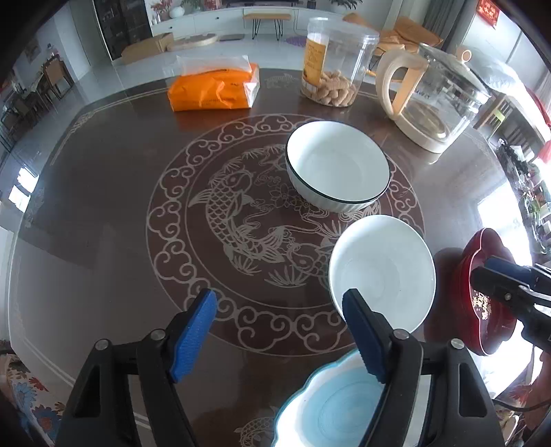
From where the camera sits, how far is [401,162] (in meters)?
0.279

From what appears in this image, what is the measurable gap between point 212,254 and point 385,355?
19.1 cm

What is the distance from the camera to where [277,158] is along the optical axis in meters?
0.264

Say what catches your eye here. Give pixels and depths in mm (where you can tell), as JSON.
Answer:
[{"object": "blue scalloped plate", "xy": [334, 409], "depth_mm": 156}, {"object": "clear snack jar", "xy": [334, 65]}, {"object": "brown table", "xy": [103, 193], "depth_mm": 236}, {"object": "orange tissue pack", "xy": [214, 89], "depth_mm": 263}]

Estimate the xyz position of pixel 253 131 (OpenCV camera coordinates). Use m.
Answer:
(-0.037, -0.154, 0.281)

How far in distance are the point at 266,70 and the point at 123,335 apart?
20.73 inches

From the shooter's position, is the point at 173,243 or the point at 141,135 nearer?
the point at 173,243

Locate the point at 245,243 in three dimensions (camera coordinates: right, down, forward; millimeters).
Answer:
(-35, 7, 223)

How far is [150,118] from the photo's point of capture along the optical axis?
0.292 m

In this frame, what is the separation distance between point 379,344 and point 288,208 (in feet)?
0.621

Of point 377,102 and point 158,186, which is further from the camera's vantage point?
point 377,102

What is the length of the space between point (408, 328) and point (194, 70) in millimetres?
443

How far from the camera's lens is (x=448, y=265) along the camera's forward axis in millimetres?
225

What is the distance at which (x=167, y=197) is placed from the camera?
9.34 inches

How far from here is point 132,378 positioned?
159 mm

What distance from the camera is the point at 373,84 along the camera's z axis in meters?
0.369

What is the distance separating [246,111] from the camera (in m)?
0.297

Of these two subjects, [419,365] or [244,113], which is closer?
[419,365]
